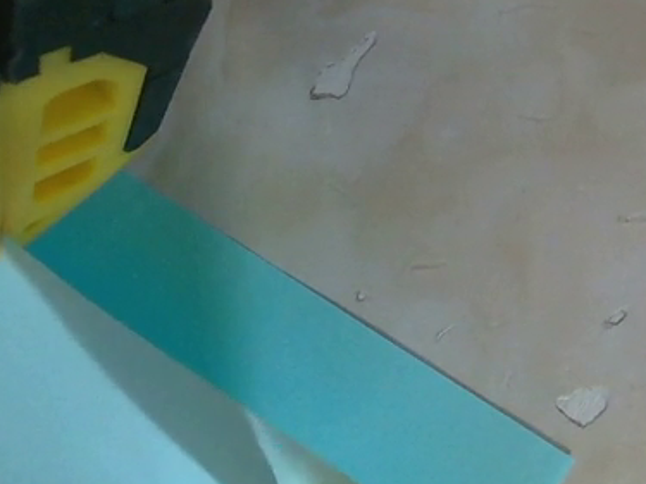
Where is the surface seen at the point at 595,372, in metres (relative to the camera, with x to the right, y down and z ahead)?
(0.048, 0.023, 0.115)

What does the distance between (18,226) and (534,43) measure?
9.4 centimetres

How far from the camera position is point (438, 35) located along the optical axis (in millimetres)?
132

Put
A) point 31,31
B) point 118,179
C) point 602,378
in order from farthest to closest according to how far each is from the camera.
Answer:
point 118,179
point 602,378
point 31,31

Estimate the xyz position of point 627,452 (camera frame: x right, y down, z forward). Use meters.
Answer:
(0.052, 0.036, 0.112)

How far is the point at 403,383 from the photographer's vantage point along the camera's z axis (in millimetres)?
127

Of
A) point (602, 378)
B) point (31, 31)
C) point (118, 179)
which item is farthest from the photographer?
point (118, 179)

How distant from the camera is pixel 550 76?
0.404 ft

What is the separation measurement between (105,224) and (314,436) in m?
0.068

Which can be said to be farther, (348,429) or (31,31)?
(348,429)

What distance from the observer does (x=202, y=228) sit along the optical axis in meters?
0.147

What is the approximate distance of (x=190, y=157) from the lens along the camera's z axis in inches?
5.90

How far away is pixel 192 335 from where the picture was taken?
0.145m

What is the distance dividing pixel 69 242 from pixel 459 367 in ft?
0.306

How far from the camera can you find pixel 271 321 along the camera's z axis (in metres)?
0.139

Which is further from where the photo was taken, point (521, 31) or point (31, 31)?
point (521, 31)

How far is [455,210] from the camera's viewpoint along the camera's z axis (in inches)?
5.01

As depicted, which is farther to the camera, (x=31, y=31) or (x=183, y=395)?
(x=183, y=395)

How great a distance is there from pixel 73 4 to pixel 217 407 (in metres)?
0.094

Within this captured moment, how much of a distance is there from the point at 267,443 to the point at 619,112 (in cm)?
9.1

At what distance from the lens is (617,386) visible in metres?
0.114

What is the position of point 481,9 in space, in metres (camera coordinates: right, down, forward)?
(0.030, -0.044, 0.129)
